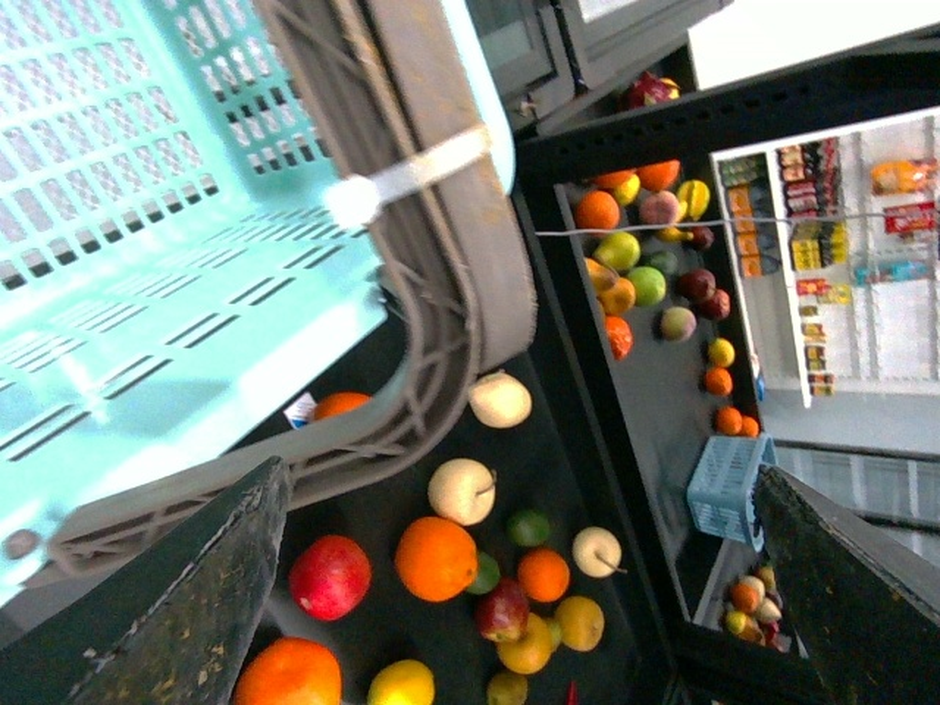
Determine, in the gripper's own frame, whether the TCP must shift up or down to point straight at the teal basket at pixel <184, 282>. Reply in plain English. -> The gripper should go down.
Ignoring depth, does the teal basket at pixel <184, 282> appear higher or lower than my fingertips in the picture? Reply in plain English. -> In the picture, the teal basket at pixel <184, 282> appears higher than the fingertips.
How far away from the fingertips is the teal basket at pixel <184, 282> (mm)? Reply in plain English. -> It measures 246 mm.
